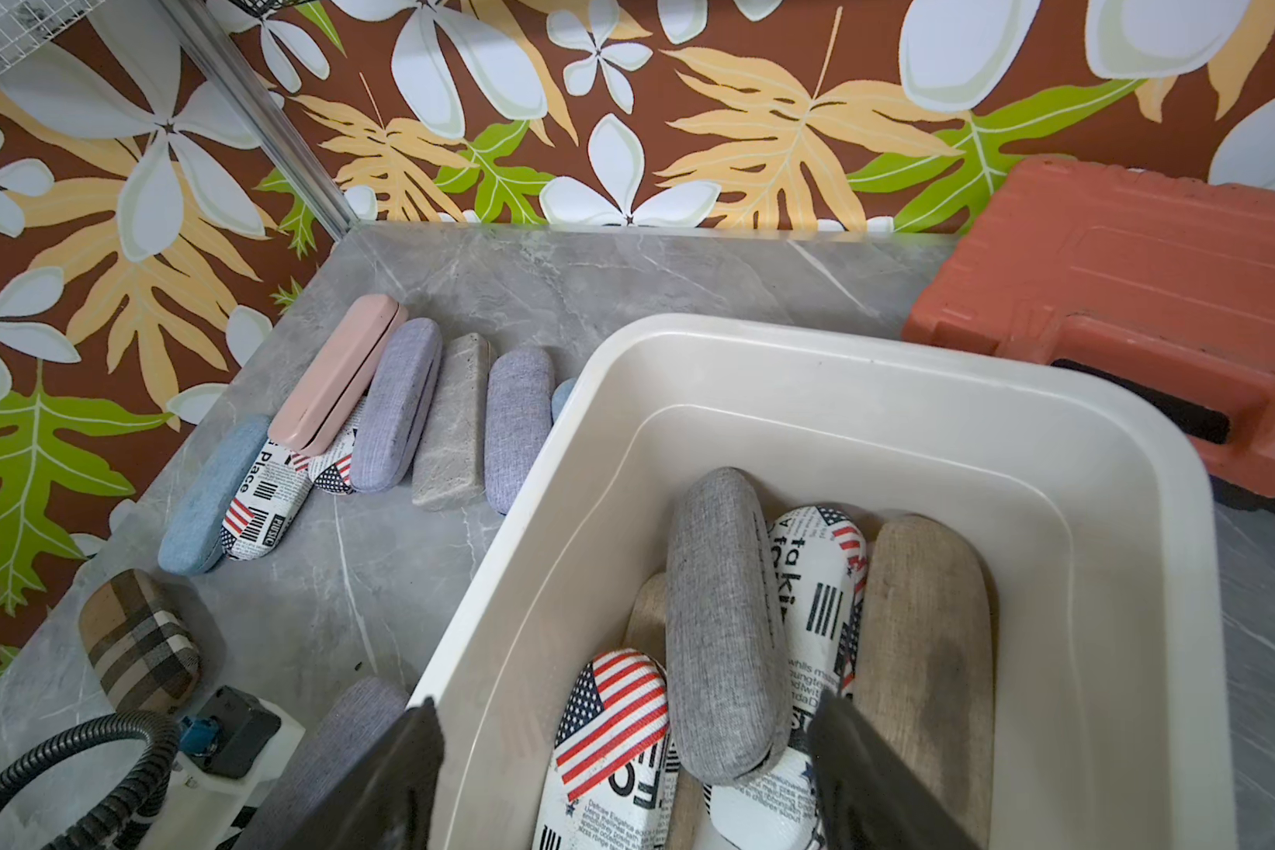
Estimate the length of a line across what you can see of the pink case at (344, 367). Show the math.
Actual size: about 15.8 cm
Opposite edges: (291, 448), (390, 298)
Size in pixels = sqrt((390 - 291)^2 + (448 - 298)^2) = 180 px
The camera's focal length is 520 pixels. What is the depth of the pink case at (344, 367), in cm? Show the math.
Depth = focal length * actual size / size in pixels = 520 * 15.8 / 180 = 45.6 cm
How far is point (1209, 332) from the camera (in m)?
0.30
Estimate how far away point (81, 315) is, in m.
0.56
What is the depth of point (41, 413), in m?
0.54
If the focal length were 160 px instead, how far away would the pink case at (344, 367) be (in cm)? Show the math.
Depth = focal length * actual size / size in pixels = 160 * 15.8 / 180 = 14.0 cm
